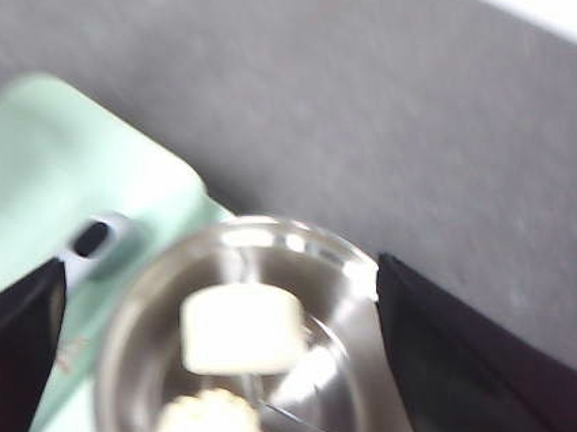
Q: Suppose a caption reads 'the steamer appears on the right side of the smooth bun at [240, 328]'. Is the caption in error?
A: No
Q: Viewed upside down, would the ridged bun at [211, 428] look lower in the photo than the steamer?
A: No
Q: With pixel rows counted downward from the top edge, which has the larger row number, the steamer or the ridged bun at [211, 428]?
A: The ridged bun
